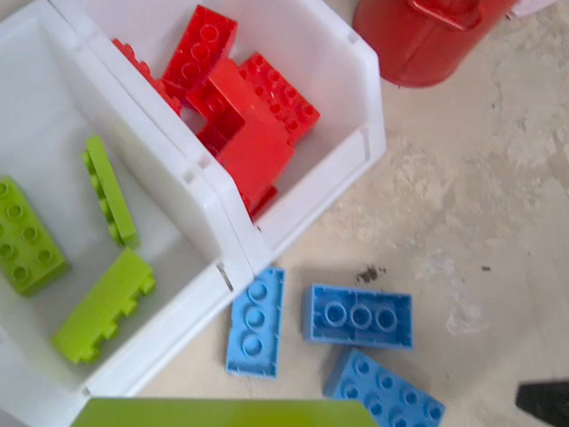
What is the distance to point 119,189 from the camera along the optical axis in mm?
244

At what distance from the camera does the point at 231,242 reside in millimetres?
219

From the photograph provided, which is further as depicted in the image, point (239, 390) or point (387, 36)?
point (387, 36)

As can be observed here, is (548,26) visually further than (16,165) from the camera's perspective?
Yes

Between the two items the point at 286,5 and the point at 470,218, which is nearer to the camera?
the point at 286,5

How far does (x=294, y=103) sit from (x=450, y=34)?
10.5 cm

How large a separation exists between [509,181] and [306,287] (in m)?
0.178

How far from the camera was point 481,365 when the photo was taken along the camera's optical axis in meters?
0.294

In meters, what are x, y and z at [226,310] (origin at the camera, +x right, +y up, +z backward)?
(-0.040, -0.059, -0.263)

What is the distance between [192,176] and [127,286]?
7.2 cm

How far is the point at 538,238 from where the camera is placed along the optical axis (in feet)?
1.093

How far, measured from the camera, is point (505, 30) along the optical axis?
0.386 m

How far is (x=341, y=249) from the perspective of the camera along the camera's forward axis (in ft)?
0.967

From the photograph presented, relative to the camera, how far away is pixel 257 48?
0.301 metres

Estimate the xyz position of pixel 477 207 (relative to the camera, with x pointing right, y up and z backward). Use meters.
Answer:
(0.137, 0.003, -0.329)

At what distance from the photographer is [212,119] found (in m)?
0.266

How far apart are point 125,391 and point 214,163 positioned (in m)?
0.121
